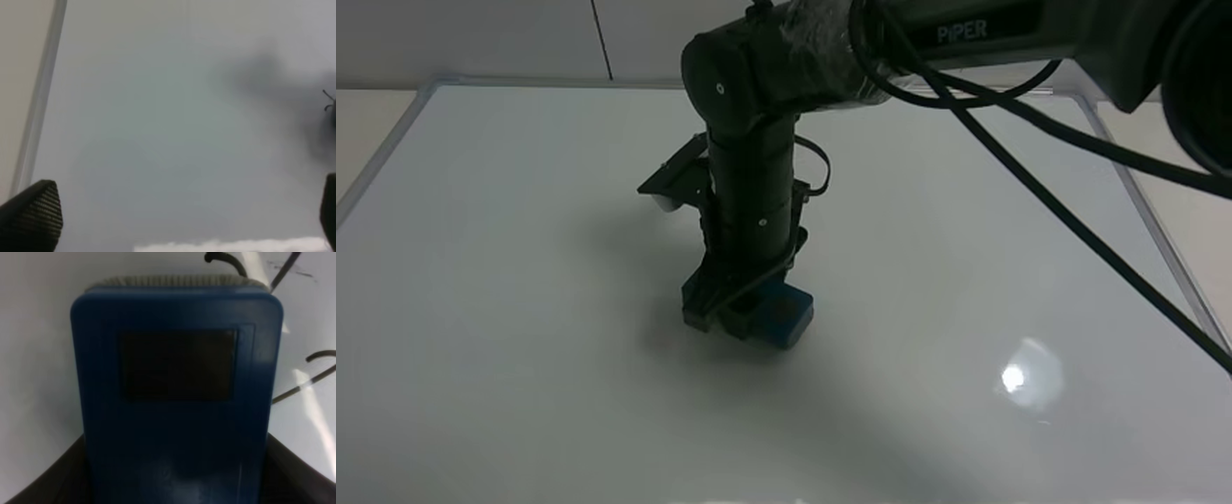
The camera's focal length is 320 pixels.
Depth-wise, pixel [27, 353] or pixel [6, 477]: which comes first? pixel [27, 353]
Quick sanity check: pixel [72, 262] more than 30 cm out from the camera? no
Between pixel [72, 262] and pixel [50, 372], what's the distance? 4.1 cm
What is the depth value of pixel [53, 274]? 10.8 cm
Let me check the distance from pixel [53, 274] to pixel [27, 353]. 3.0 cm
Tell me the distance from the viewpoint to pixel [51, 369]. 12.1 cm
